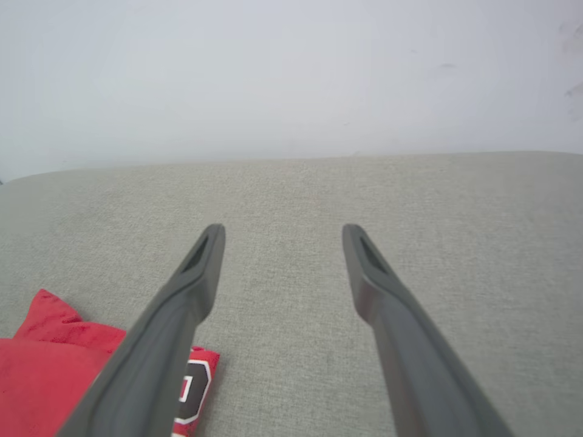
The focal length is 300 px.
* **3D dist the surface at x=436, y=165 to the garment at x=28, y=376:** 468 millimetres
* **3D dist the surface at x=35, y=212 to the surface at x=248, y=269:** 407 millimetres
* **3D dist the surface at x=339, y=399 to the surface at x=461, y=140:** 509 millimetres
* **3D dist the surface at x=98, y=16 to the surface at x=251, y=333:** 624 millimetres
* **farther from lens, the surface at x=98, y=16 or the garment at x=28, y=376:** The surface at x=98, y=16
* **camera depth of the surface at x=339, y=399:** 205 millimetres
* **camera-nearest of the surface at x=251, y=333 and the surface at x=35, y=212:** The surface at x=251, y=333
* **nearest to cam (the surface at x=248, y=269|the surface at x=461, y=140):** The surface at x=248, y=269
